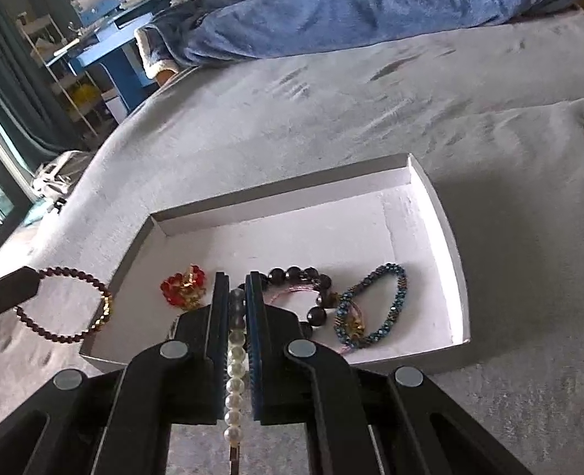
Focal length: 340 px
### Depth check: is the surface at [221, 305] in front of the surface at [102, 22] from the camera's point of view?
yes

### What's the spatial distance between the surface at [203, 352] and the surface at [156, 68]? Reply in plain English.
~42.7 in

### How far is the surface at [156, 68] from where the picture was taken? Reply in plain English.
It's roughly 36.2 in from the lens.

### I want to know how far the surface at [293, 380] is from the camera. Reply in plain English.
That's 3.1 in.

